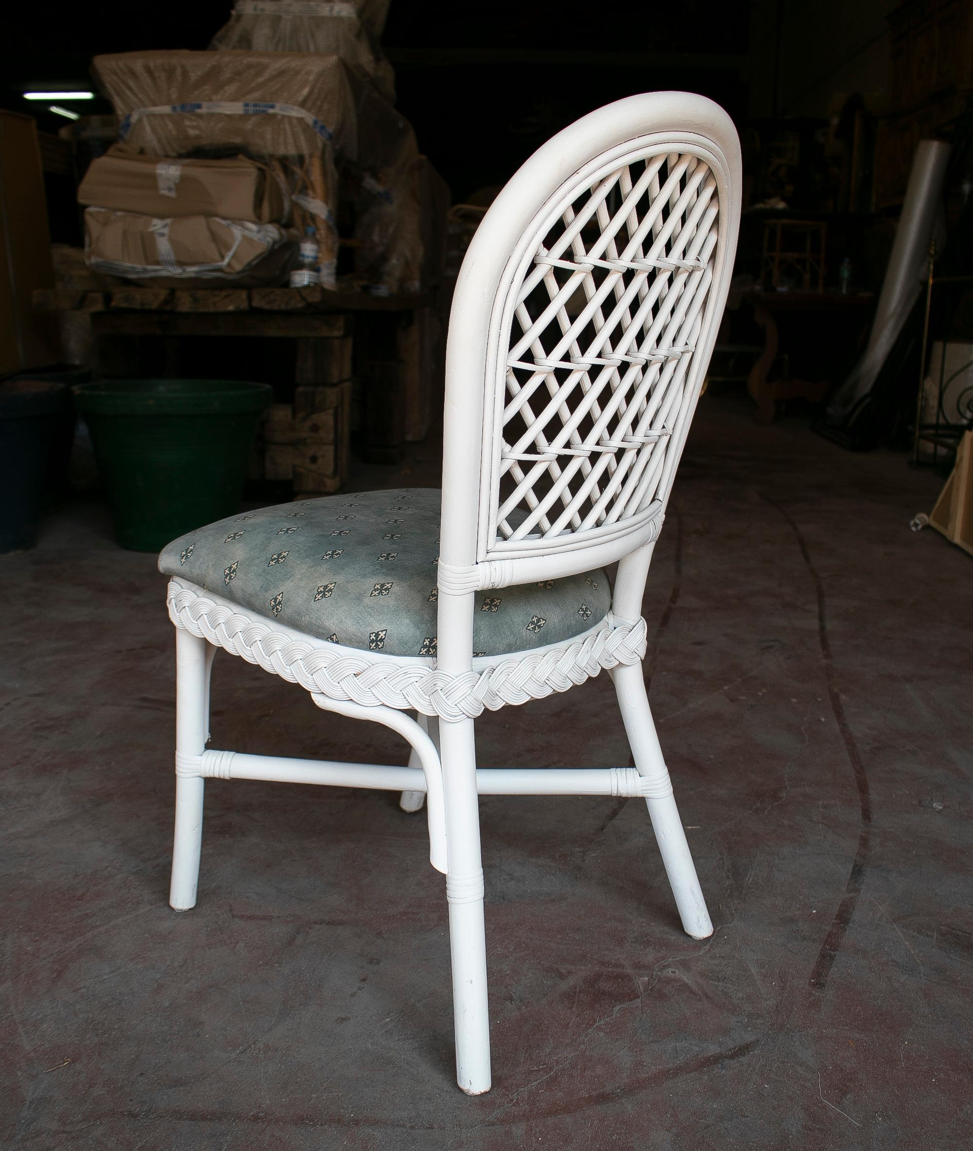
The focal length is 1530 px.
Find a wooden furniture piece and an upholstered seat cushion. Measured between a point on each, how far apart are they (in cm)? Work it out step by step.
Wooden furniture piece: at (499, 521), depth ≈ 174.4 cm
Upholstered seat cushion: at (369, 575), depth ≈ 181.4 cm
Offset in the image plane ≈ 16.5 cm
Depth offset = 181.4 - 174.4 = 7.0 cm
Distance = sqrt(offset in the image plane^2 + depth offset^2) = sqrt(16.5^2 + 7.0^2) = 17.9 cm
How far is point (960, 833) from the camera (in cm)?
215.2
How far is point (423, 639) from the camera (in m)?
1.79
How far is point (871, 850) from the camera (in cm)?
212.1
